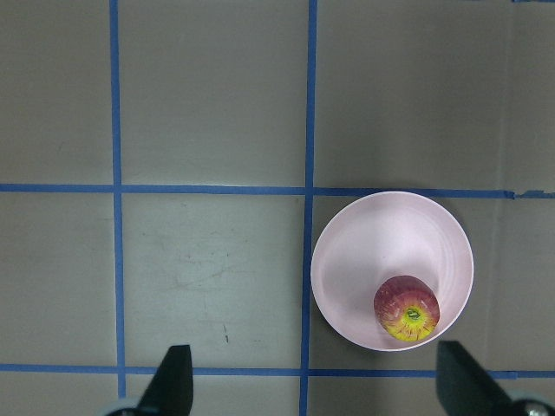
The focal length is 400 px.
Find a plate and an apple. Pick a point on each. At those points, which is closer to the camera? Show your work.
Plate: pixel (394, 233), depth ≈ 50.9 cm
Apple: pixel (405, 303), depth ≈ 44.9 cm
Depths: 44.9 < 50.9
Closer: apple
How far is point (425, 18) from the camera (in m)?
0.485
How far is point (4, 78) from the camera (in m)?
0.490
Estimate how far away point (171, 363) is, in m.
0.131
